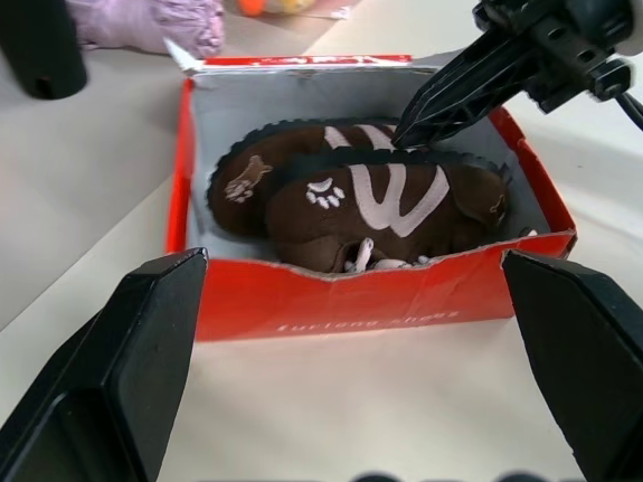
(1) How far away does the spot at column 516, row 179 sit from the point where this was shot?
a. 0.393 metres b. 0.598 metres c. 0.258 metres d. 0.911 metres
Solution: c.
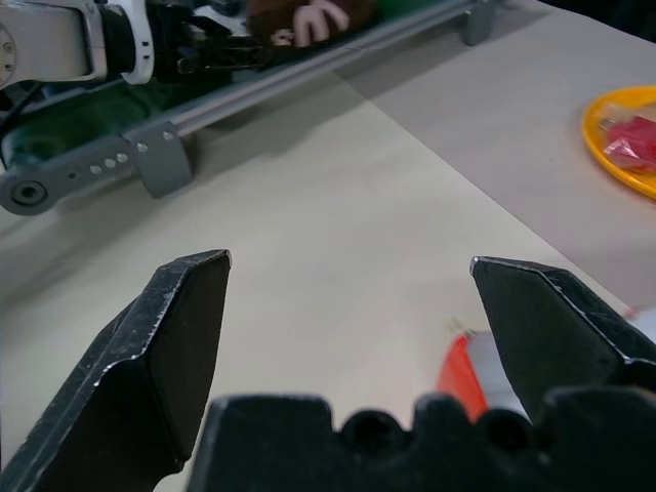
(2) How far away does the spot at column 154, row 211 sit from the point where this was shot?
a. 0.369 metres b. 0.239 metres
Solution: a.
